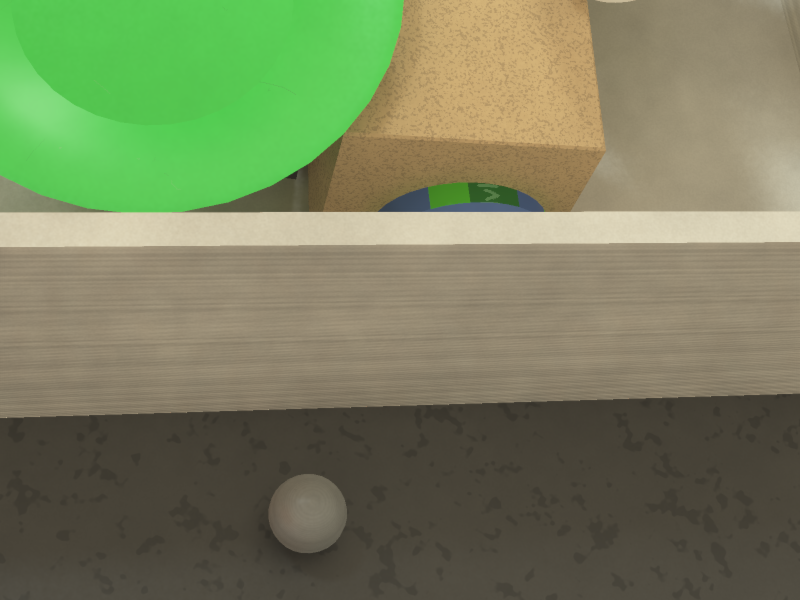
direct distance the ball at (307, 513)–the spot at (198, 221) - 0.114 m
the ball at (307, 513) distance to camera - 0.437 m
point-to-point distance the spot at (508, 473)–the spot at (147, 226) - 0.175 m
depth at the spot at (508, 473) - 0.481 m
estimated 3D distance, the spot at (503, 206) to the spot at (708, 275) - 0.074 m
more distant: the spot at (147, 226) or the spot at (503, 73) - The spot at (503, 73)
depth to the spot at (2, 137) - 0.408 m
